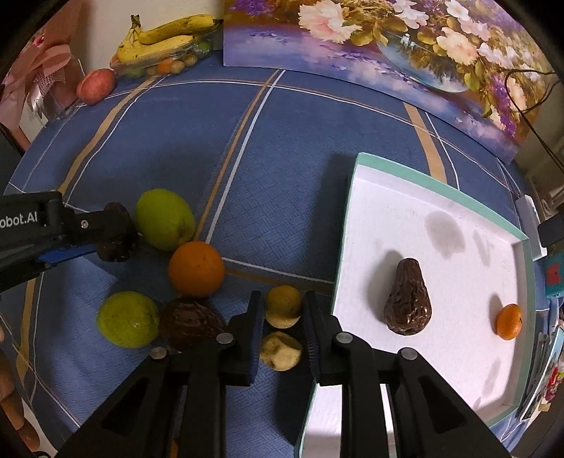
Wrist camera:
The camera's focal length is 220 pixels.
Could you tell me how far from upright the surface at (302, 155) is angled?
90°
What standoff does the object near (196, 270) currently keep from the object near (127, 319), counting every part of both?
0.7 inches
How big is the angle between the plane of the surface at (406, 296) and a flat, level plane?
49°
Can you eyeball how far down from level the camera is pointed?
67°
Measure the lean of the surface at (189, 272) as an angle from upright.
76°
